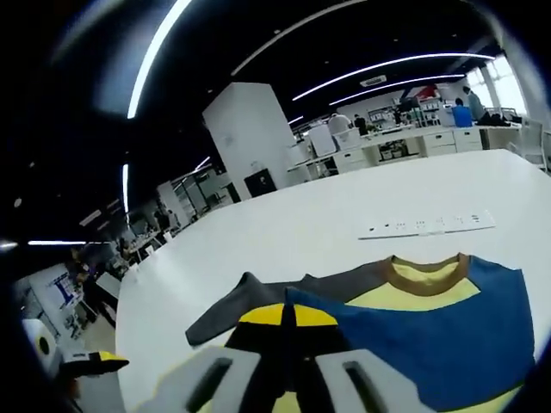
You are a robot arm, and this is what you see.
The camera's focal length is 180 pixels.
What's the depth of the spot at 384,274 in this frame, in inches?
Approximately 8.8 in.
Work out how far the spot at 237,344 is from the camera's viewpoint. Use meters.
Estimated at 0.062 m.
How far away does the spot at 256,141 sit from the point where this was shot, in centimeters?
Approximately 259.6 cm.
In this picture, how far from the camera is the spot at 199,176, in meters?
Around 5.672 m.
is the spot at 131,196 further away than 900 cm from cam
no
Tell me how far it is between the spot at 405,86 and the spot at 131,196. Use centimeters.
My estimate is 977.8 cm.
